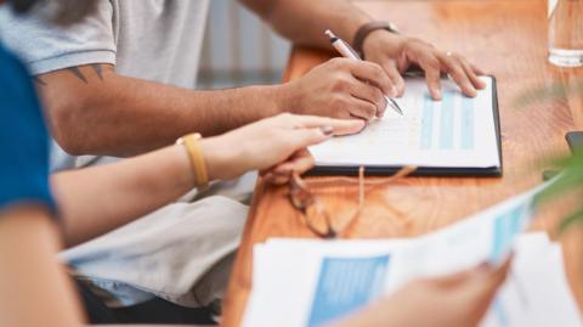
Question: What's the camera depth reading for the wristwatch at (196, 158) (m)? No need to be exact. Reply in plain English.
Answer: Roughly 1.7 m from the viewpoint.

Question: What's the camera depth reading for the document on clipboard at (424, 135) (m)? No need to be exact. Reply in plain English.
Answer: Roughly 1.8 m from the viewpoint.

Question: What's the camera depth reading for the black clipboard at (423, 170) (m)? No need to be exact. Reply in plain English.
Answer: Roughly 1.7 m from the viewpoint.

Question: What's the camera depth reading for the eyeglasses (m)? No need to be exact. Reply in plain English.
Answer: Roughly 1.6 m from the viewpoint.

